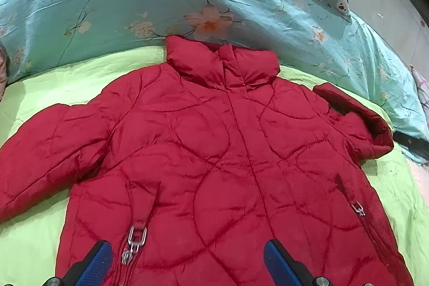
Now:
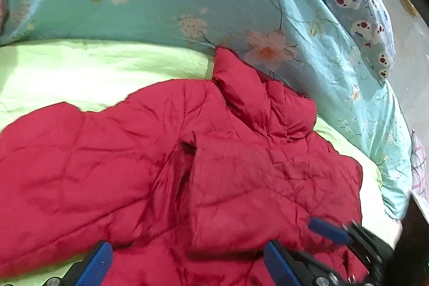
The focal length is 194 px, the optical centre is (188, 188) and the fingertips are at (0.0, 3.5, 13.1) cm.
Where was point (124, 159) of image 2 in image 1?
[91, 120]
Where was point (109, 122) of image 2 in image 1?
[86, 106]
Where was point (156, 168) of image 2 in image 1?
[114, 122]
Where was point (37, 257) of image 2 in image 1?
[35, 187]
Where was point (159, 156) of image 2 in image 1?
[117, 116]
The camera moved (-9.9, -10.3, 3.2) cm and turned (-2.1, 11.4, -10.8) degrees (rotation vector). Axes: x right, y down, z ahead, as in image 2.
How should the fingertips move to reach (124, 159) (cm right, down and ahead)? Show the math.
Match in image 1: (91, 120)
Lens distortion: too large to triangulate
Depth ≈ 16.6 cm
Right of the camera ≈ -5.7 cm
Down from the camera ≈ -2.6 cm
Offset = (right, down, depth) - fingertips = (-5.7, -2.6, 16.6) - (0.0, 3.5, 13.1) = (-5.7, -6.1, 3.5) cm
Would closing now pinch that exact spot? no
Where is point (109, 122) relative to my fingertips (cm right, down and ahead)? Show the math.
Match in image 1: (86, 106)
Lens distortion: too large to triangulate
Depth ≈ 18.5 cm
Right of the camera ≈ -8.3 cm
Down from the camera ≈ -6.9 cm
Offset = (right, down, depth) - fingertips = (-8.3, -6.9, 18.5) - (0.0, 3.5, 13.1) = (-8.3, -10.4, 5.4) cm
Would closing now pinch that exact spot? no
